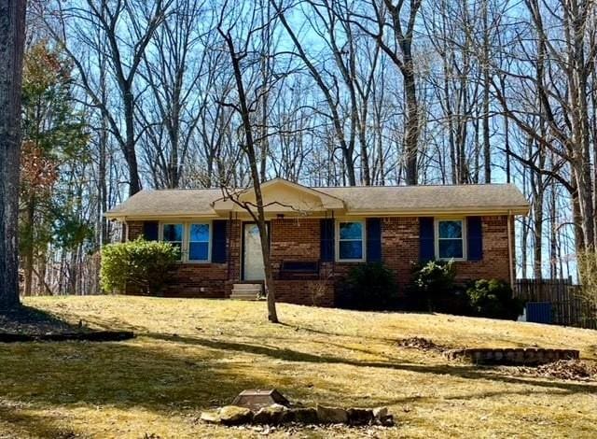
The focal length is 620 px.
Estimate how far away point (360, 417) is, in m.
4.99
